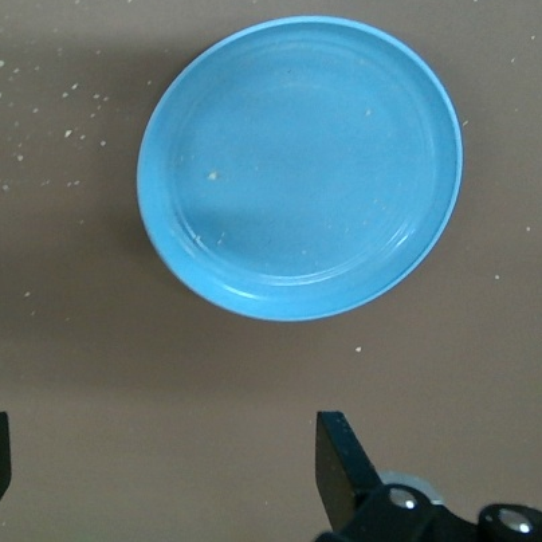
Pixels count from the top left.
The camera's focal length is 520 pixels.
up or down in the cam view to aim at the blue plate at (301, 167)
Answer: Up
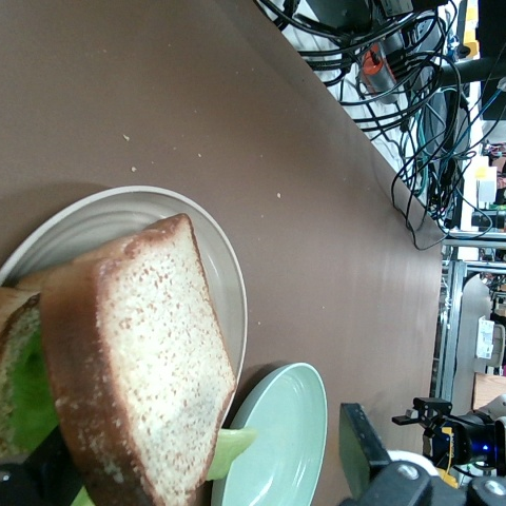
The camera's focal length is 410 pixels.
up or down in the cam view to aim at the plate at (106, 209)
Answer: Up
